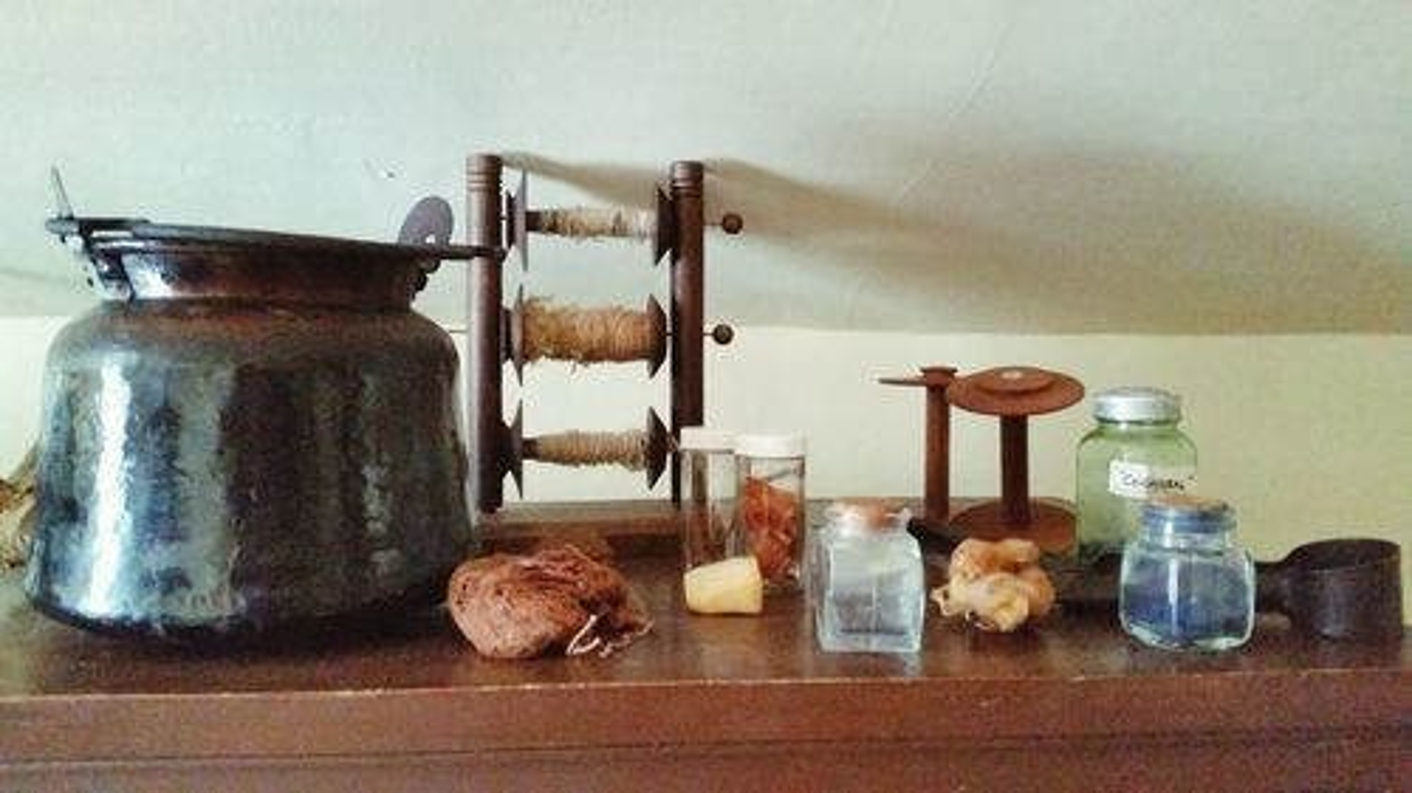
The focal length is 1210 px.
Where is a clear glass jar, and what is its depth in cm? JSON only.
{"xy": [1128, 467], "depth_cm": 83.8}
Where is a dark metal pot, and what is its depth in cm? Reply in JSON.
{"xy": [247, 438], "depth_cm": 65.6}
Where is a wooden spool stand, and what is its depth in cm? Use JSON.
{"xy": [504, 328], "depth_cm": 97.2}
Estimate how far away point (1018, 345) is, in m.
1.355
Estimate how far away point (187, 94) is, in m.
0.918
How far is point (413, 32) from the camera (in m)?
0.873
